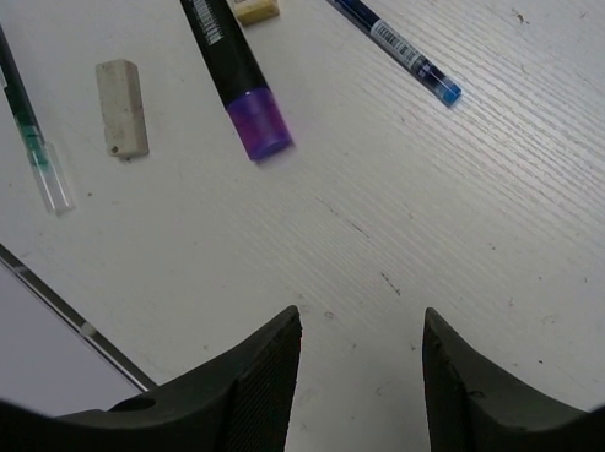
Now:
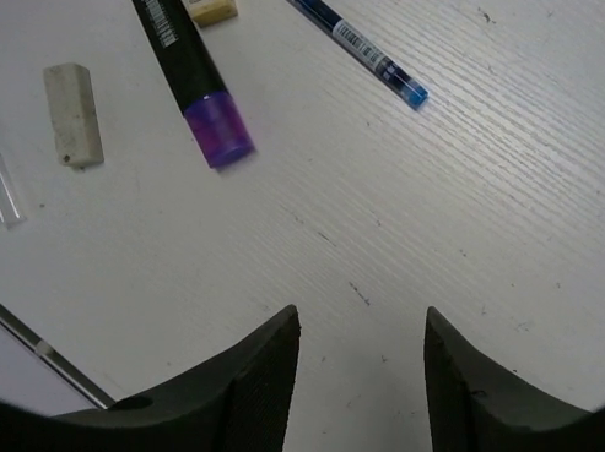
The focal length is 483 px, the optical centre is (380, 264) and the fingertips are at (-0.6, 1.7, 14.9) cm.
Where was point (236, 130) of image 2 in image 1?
[275, 124]
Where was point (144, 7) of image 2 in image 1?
[191, 7]
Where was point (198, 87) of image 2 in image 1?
[240, 83]
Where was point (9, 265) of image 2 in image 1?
[57, 250]
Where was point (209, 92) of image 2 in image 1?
[250, 88]
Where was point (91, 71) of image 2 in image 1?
[139, 67]
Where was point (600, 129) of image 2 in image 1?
out of view
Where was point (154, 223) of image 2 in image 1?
[195, 213]
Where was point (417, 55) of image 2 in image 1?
[452, 54]
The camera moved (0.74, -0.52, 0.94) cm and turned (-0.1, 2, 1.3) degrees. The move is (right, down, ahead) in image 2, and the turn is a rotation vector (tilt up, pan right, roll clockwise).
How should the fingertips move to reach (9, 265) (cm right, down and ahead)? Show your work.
Same point in image 1: (57, 250)
Lens distortion: small
Corrected for the turn = (57, 250) rotated by (0.1, -2, -1.3) degrees = (32, 257)
Disparity in x = 32 - 9 = 23 px
Pixels from centre = 32 - 380 = -348 px
Depth = (focal length × move right - pixels from centre × move ahead) / disparity = (483 × 0.74 - (-348) × 0.94) / 23 = (357.42 - (-327.12)) / 23 = 684.54 / 23 = 29.8 cm
Right of the camera ≈ -23.3 cm
Down from the camera ≈ 0.0 cm
From the fingertips = (right, down, depth) - fingertips = (-23.3, 0.0, 29.8) - (-0.6, 1.7, 14.9) = (-22.7, -1.7, 14.9) cm
Is that point where the fingertips would close? no
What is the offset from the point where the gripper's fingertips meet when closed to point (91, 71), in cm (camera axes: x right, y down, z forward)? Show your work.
Same point in image 1: (139, 67)
Lens distortion: small
Corrected for the turn = (139, 67) rotated by (0.1, -2, -1.3) degrees = (113, 68)
Disparity in x = 113 - 91 = 22 px
Pixels from centre = 113 - 380 = -267 px
Depth = (focal length × move right - pixels from centre × move ahead) / disparity = (483 × 0.74 - (-267) × 0.94) / 22 = (357.42 - (-250.98)) / 22 = 608.4 / 22 = 27.7 cm
Right of the camera ≈ -16.9 cm
Down from the camera ≈ -11.2 cm
From the fingertips = (right, down, depth) - fingertips = (-16.9, -11.2, 27.7) - (-0.6, 1.7, 14.9) = (-16.3, -12.9, 12.8) cm
Is that point where the fingertips would close? no
